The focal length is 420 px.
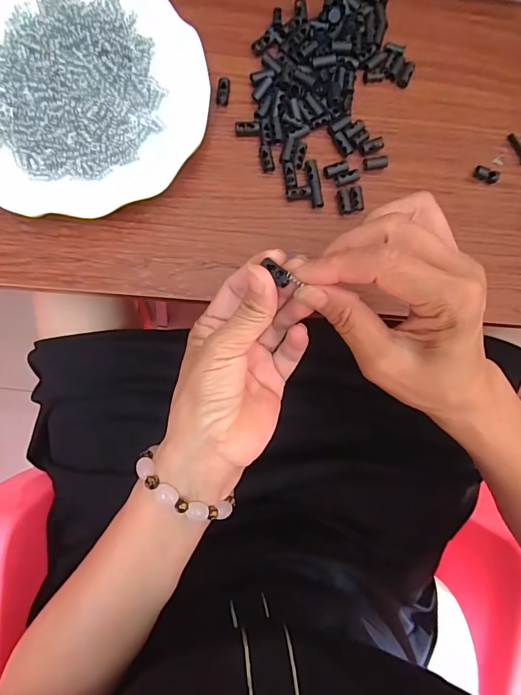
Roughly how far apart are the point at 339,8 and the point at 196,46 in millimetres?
125

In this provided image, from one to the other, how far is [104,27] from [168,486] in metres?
0.324

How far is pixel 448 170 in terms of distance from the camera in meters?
0.348

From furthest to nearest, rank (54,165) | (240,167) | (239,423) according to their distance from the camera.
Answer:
(240,167)
(54,165)
(239,423)

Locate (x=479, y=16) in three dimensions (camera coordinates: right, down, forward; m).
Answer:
(0.193, -0.292, 0.373)

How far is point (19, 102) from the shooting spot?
0.298m

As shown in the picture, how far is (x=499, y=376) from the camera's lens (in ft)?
0.844

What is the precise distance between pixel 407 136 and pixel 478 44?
0.399 ft

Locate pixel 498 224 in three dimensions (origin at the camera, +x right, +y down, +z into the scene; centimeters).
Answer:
(19.5, -10.0, 34.7)

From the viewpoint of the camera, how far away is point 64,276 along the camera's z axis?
30.3cm

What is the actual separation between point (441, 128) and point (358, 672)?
393 mm

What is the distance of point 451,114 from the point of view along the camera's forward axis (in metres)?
0.359

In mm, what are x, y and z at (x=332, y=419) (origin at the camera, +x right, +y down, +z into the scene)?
(71, 71, 416)

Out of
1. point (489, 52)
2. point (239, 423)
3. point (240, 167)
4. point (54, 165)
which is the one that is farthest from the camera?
point (489, 52)

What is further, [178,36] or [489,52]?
[489,52]

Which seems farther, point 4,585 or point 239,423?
point 4,585

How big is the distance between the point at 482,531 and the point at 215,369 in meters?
0.324

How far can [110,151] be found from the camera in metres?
0.305

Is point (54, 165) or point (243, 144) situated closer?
point (54, 165)

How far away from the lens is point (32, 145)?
296 mm

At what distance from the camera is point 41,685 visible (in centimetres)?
26.4

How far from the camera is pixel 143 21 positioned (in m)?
0.311

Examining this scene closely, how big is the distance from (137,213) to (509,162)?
30.5 centimetres
